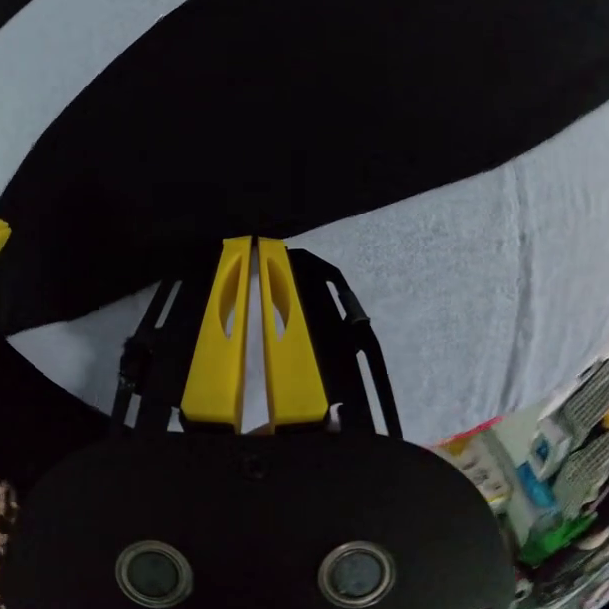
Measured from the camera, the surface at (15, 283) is 221 mm away.
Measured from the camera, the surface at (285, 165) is 186 mm away.
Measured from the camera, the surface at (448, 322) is 246 mm away.
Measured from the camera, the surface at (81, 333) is 252 mm away.
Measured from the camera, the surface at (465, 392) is 284 mm away.
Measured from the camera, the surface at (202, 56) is 146 mm away.
